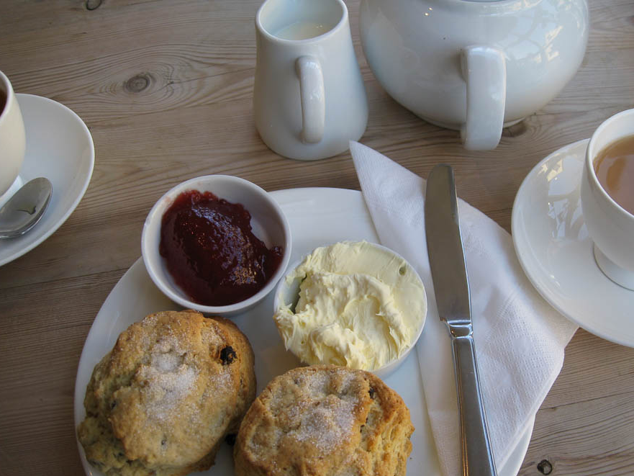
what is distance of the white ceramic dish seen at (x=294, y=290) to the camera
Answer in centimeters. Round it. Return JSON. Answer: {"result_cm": 44}
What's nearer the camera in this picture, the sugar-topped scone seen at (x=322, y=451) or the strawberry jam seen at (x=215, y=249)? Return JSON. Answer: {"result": "sugar-topped scone"}
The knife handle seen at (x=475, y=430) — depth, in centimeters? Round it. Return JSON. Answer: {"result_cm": 39}
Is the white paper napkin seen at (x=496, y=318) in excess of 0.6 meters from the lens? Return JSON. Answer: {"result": false}
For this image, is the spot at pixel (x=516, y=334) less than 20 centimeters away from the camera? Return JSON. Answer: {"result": false}
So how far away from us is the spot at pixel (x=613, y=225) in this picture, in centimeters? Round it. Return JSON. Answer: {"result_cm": 41}
